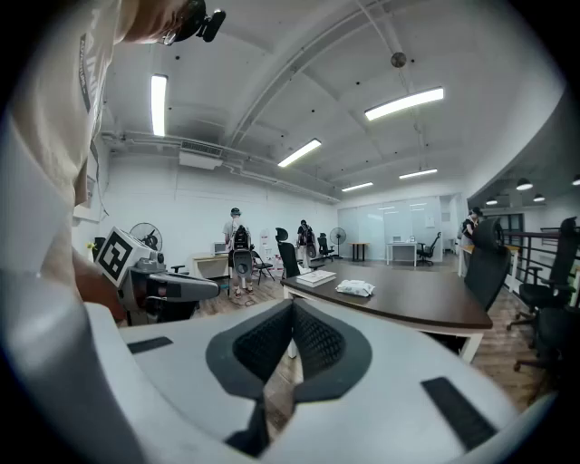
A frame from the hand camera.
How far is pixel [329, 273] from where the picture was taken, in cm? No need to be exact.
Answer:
103
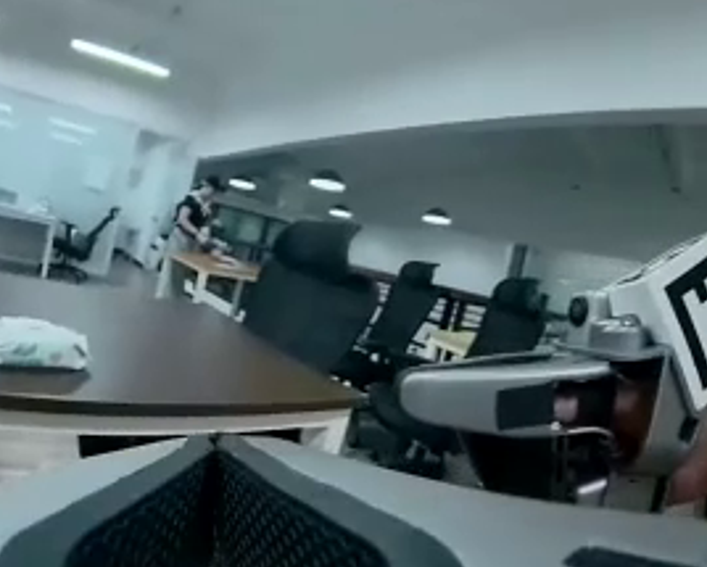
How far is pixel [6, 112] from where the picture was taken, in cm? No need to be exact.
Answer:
347
